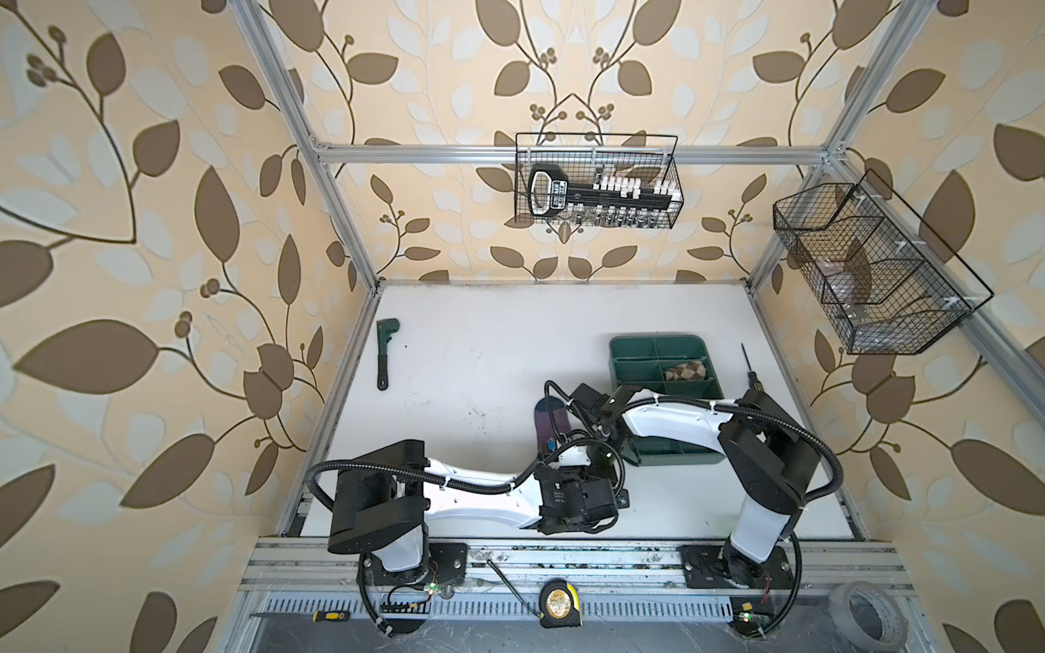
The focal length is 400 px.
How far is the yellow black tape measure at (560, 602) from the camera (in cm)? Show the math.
True size ≈ 7.1 cm
Edges: (539, 604), (580, 601)
Size in pixels = √((580 − 539)² + (604 − 601)²) = 41 px
Depth = focal length × true size ÷ size in pixels = 400 × 7.1 ÷ 41 = 69.3 cm
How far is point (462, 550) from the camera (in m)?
0.763
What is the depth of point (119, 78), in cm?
53.2
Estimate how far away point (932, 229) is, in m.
0.672
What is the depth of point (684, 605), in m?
0.714
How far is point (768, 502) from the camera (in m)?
0.486
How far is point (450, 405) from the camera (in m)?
0.972
